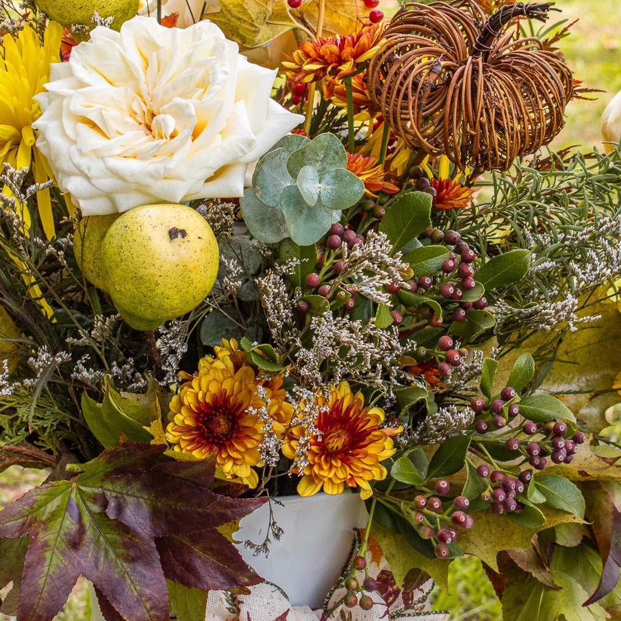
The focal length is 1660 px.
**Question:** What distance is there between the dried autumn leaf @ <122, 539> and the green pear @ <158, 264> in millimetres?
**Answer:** 129mm.

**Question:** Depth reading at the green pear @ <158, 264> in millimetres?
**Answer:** 720mm.

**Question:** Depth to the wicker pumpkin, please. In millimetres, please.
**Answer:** 777mm.

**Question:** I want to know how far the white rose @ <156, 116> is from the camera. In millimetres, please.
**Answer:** 750mm.

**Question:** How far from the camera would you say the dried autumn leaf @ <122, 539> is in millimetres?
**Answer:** 748mm.

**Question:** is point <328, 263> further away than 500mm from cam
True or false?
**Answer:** True.

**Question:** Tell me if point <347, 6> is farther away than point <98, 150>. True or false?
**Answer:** True.

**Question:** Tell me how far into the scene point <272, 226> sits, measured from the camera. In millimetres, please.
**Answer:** 770mm.

